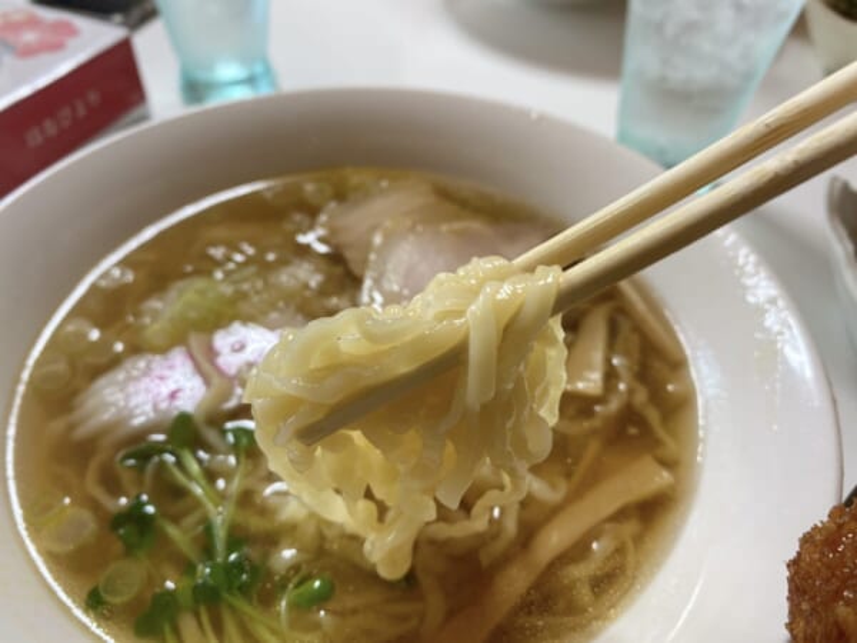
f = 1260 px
[request] I need the width of the green sprout leaf at (136, 525).
[reply] 11 mm.
[request] What's the camera depth reading for the sliced chashu pork at (417, 239)?
Options: 91 mm | 182 mm | 365 mm | 730 mm
[reply] 365 mm
